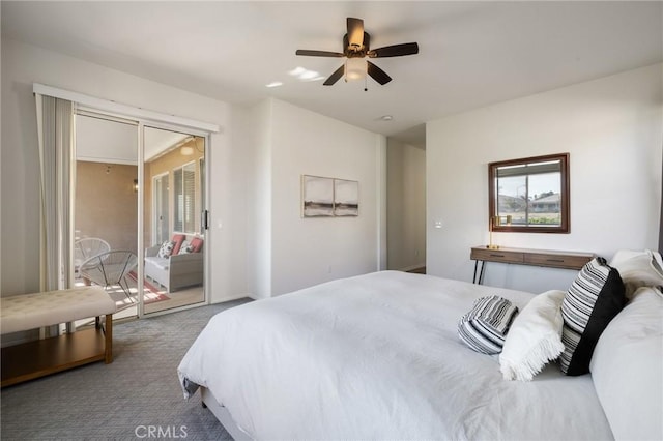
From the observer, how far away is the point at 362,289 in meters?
2.02

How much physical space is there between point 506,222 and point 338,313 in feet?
10.8

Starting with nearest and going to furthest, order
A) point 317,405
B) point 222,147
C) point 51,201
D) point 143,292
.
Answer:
point 317,405 < point 51,201 < point 143,292 < point 222,147

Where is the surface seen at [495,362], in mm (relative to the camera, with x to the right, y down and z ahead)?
(631, 548, 1085)

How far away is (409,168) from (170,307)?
5242 millimetres

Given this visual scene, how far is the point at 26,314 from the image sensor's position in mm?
1968

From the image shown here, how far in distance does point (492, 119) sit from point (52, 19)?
485 cm

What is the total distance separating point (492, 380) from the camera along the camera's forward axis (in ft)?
3.17

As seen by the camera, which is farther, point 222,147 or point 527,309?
point 222,147

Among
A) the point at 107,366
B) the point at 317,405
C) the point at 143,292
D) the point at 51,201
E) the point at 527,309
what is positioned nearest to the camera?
the point at 317,405

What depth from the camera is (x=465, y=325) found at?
3.98ft

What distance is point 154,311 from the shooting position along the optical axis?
3408 millimetres

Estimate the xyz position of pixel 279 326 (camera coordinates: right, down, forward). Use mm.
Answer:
(-253, 513, 1364)

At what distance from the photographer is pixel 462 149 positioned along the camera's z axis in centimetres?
427

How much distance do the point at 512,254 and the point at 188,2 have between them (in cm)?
409

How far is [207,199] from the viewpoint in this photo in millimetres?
3836

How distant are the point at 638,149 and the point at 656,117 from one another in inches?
13.2

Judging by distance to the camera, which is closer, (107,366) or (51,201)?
(107,366)

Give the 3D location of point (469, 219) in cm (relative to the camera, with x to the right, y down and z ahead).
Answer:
(205, -1, 418)

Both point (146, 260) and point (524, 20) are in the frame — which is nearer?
point (524, 20)

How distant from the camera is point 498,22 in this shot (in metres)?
2.28

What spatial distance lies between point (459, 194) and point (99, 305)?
4.44 metres

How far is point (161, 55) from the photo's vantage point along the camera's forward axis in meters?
2.77
